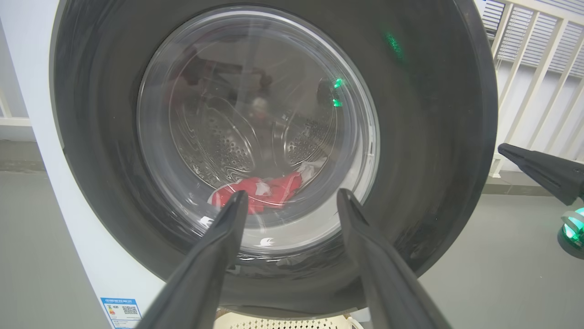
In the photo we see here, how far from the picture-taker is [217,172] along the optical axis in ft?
1.28

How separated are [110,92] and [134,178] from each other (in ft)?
0.38

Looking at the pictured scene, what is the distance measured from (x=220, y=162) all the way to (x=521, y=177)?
178.7 cm

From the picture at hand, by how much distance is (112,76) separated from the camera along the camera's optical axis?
0.832 ft

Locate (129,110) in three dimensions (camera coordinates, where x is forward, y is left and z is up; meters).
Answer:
(0.287, 0.217, 0.087)

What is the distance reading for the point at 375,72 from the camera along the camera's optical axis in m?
0.27

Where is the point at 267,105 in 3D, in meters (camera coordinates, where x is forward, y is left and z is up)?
(0.350, 0.041, 0.111)

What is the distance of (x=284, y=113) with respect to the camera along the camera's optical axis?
35.7 centimetres

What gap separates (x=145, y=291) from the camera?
0.41 meters

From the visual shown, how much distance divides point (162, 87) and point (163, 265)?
10.36 inches

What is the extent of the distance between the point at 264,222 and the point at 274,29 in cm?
29.4

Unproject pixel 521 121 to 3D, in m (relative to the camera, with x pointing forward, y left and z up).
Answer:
(1.231, -1.337, 0.320)

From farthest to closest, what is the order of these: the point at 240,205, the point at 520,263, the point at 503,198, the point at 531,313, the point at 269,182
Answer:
the point at 503,198 > the point at 520,263 > the point at 531,313 > the point at 269,182 > the point at 240,205

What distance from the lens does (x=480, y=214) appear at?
109.2 cm

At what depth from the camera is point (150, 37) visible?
25.3 cm

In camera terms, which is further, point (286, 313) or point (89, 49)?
point (286, 313)

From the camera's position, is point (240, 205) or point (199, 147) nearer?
point (240, 205)

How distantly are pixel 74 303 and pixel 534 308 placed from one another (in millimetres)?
1296

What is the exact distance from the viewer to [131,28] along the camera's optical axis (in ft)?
0.77

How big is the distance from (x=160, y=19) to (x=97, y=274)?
0.43 meters

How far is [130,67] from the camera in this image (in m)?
0.26

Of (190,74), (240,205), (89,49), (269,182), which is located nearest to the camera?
(240,205)

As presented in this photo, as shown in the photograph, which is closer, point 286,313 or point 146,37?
point 146,37
